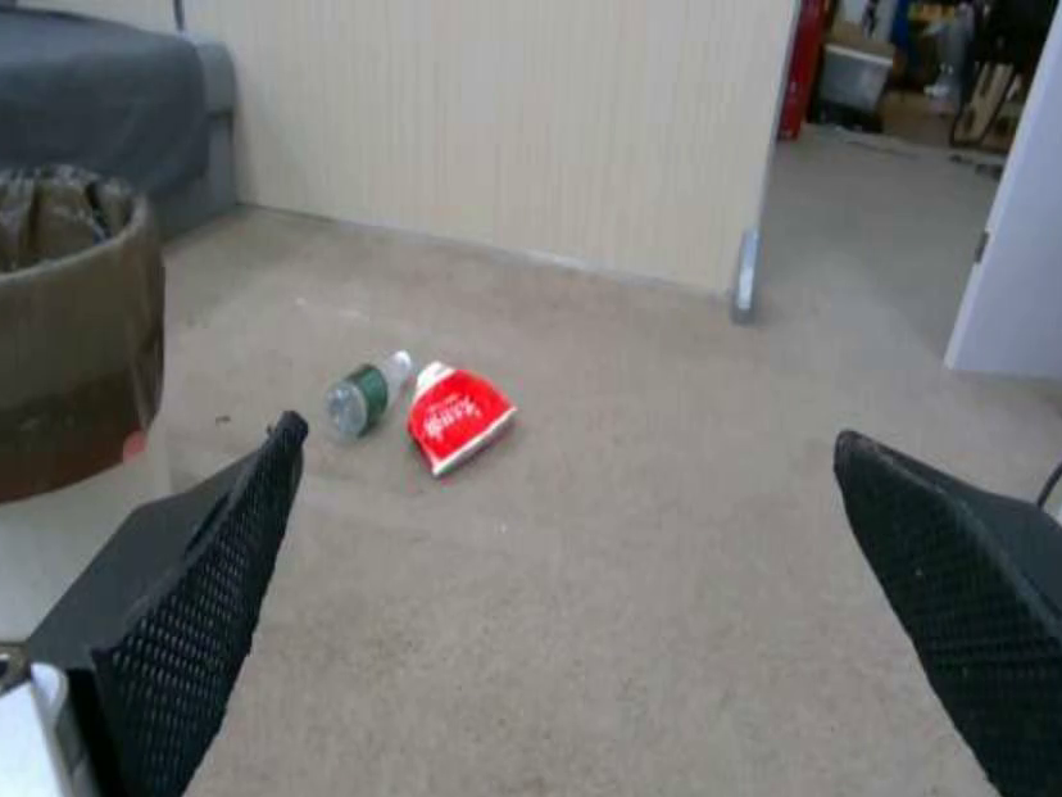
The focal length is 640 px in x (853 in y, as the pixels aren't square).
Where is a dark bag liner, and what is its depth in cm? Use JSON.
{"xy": [30, 293], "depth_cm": 44.6}
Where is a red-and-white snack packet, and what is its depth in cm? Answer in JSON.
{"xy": [461, 412], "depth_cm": 84.0}
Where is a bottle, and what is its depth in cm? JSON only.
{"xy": [358, 399], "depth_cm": 81.8}
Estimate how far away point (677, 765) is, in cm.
52.1
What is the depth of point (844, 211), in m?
2.133
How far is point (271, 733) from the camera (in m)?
0.514
